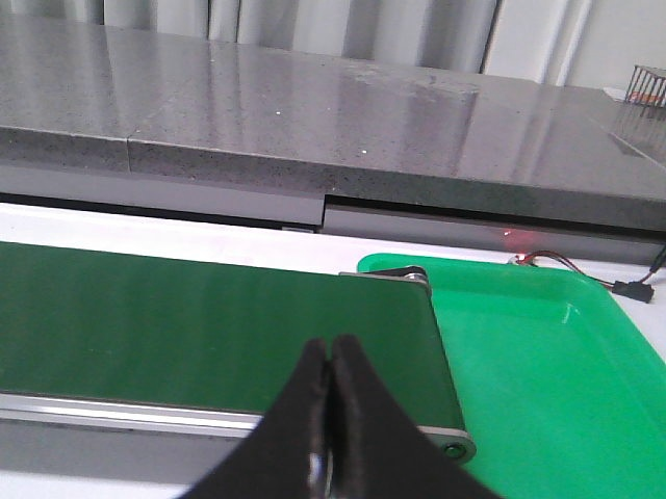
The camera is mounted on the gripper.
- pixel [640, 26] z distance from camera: 43.9 inches.
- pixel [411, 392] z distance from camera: 12.8 inches.
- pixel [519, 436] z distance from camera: 15.4 inches.
